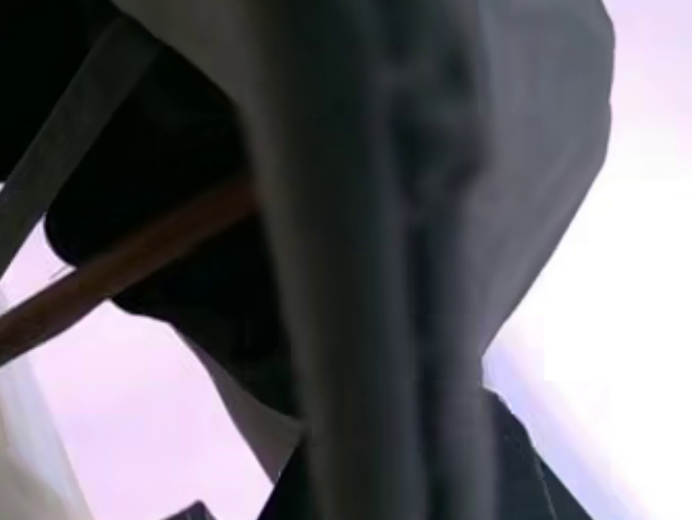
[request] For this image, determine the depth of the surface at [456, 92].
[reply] Approximately 6.3 cm.
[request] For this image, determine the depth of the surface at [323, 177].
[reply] Approximately 6.0 cm.
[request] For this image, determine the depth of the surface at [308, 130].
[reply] Approximately 6.1 cm.
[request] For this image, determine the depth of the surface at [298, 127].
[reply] Approximately 6.1 cm.
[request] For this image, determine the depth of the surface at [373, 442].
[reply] Approximately 6.2 cm.
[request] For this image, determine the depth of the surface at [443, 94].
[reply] Approximately 6.2 cm.
